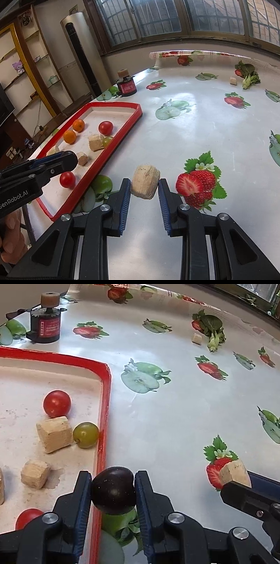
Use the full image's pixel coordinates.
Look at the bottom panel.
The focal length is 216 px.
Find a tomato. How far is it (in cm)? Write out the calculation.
Location: (57, 403)
Edge pixels: (42, 406), (71, 401)
Apparent size = √((71 − 42)² + (406 − 401)²) = 29 px
Physical size ≈ 3.2 cm
Depth = focal length × physical size / apparent size = 216 × 3.2 / 29 = 23.8 cm
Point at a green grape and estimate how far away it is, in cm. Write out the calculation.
Location: (85, 435)
Edge pixels: (72, 435), (99, 435)
Apparent size = 99 − 72 = 27 px
Physical size ≈ 2.7 cm
Depth = focal length × physical size / apparent size = 216 × 2.7 / 27 = 21.6 cm
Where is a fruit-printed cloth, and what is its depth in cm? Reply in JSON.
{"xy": [175, 420], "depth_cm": 28.1}
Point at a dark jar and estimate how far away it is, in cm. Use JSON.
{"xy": [45, 323], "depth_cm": 33.3}
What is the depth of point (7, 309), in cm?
139.3
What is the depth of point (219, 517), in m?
0.193
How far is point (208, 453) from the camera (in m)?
0.252
